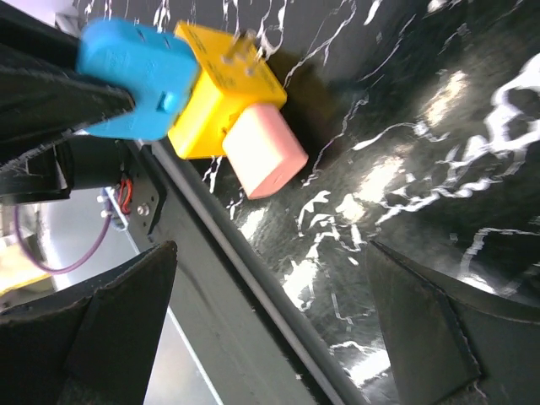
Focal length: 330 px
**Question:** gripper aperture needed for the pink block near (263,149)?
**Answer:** ~4.2 centimeters

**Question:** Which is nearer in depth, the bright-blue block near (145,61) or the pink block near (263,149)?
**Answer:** the bright-blue block

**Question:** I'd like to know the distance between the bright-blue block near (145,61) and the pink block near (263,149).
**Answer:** ~7.4 centimeters

